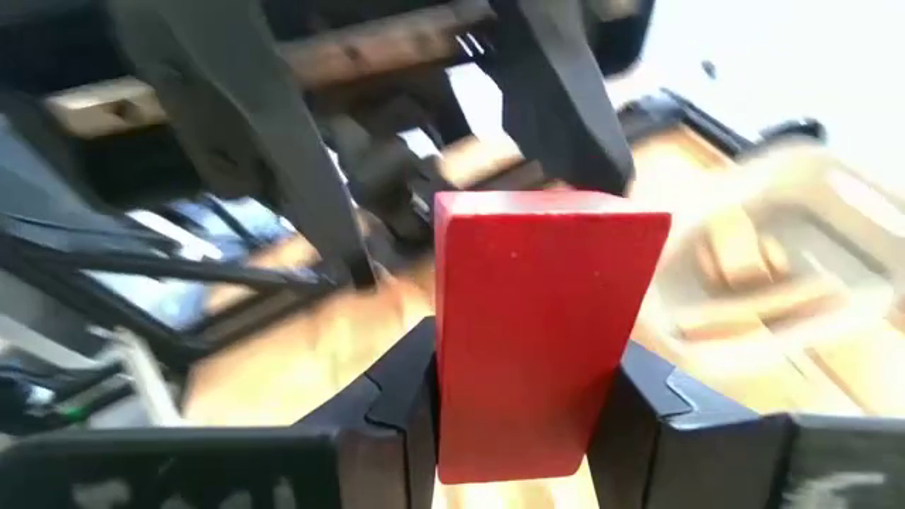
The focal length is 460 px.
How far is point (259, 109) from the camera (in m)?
0.10
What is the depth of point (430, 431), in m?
0.08
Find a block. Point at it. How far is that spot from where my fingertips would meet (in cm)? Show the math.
Where the fingertips would meet: pixel (506, 334), depth ≈ 10.9 cm
Block: pixel (545, 284), depth ≈ 6.8 cm
Forward = object depth - fingertip depth = 6.8 - 10.9 = -4.1 cm
Right of the fingertips ≈ 0.2 cm
Down from the fingertips ≈ -1.4 cm
Straight-line distance = √(forward² + right² + down²) = √((-4.1)² + 0.2² + (-1.4)²) = 4.3 cm
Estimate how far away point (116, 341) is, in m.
0.56
